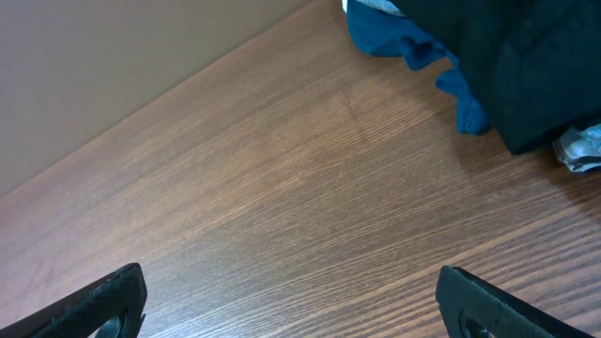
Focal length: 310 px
The fabric at (x=577, y=146) remains still. In the picture, must the black garment at (x=524, y=42) travel down or up to get to it?
Down
The black garment at (x=524, y=42) left of the hand? True or false?
False
If the gripper wants to line up with the fabric at (x=577, y=146), which way should it move laterally?
Right
In the direction the gripper is pointing, would moving 300 mm take the fingertips beyond the black garment at (x=524, y=42)? True or false?
True
